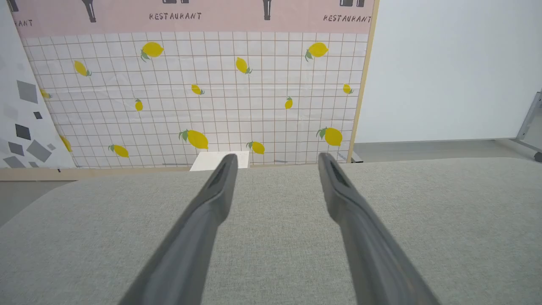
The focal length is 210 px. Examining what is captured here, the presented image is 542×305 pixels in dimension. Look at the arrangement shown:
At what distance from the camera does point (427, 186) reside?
1.106 feet

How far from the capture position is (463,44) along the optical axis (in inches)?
36.27

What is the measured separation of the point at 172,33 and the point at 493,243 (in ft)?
2.995

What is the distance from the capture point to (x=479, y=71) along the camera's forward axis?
38.67 inches

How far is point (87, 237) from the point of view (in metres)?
0.250

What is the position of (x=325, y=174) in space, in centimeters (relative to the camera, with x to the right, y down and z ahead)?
(2.6, 1.4, 9.7)

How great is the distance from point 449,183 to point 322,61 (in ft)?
1.902

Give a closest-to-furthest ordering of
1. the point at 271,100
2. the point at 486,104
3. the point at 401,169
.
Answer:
the point at 401,169
the point at 271,100
the point at 486,104

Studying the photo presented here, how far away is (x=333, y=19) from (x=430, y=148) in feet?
3.160

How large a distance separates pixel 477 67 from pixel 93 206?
5.044 feet

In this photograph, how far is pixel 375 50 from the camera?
0.915 meters

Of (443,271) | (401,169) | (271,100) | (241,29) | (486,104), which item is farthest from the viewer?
(486,104)

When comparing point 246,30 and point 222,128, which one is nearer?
point 246,30

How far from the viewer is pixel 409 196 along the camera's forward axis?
31.1 centimetres

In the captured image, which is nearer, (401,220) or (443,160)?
(401,220)

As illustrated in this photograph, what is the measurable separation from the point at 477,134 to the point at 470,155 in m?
0.152

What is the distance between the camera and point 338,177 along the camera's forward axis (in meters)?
0.093

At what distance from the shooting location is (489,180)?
0.357 metres

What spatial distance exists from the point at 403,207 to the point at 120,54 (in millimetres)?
934

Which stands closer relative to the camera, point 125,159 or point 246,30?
point 246,30

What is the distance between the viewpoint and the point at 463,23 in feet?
2.890

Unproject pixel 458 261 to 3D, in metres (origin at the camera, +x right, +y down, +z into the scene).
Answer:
(0.205, 0.128, 0.213)

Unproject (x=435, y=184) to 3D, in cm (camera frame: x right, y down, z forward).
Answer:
(28.1, 6.8, 34.3)
